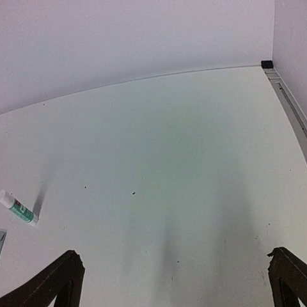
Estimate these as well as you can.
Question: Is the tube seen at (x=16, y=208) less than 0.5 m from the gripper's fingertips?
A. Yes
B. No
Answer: A.

